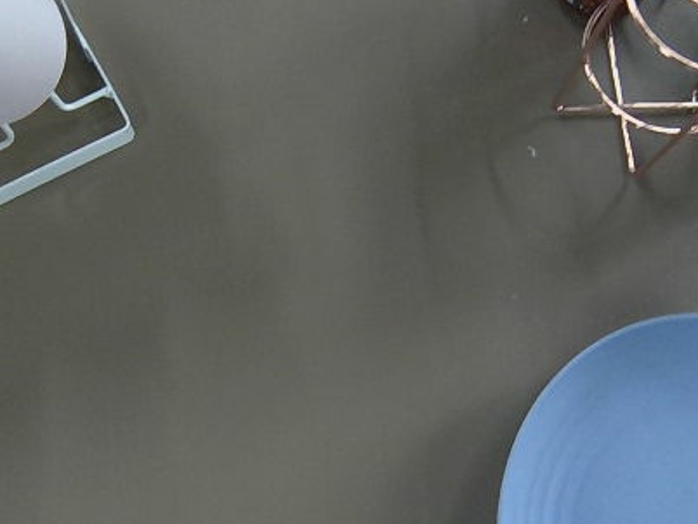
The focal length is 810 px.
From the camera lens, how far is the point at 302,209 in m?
0.449

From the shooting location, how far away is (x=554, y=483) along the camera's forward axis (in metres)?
0.407

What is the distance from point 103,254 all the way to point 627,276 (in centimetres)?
28.8

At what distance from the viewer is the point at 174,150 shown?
17.86 inches

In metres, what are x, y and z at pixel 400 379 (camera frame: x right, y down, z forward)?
(0.027, 0.062, 0.425)

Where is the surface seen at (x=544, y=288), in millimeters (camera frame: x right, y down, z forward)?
(108, 15, 445)

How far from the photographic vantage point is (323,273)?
0.439 metres

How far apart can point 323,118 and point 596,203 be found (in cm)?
16.4

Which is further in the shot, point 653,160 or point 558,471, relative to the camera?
point 653,160

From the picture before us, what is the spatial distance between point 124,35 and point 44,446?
0.766 ft

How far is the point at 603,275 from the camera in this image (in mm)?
450

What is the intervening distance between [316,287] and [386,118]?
108 millimetres

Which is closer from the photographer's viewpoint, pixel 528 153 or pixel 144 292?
pixel 144 292

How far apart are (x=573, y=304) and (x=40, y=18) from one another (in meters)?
0.300

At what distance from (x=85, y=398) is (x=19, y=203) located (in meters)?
0.113

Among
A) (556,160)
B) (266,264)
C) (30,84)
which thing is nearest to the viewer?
(30,84)

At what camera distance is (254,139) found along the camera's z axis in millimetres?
459

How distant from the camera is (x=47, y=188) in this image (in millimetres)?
443

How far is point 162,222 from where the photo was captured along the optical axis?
1.448ft

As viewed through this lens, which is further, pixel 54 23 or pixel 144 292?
pixel 144 292

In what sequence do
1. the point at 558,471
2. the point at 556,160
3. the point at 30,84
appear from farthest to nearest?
the point at 556,160 → the point at 558,471 → the point at 30,84

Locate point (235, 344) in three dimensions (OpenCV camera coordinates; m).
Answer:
(-0.059, 0.043, 0.425)

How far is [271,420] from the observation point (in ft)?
1.359
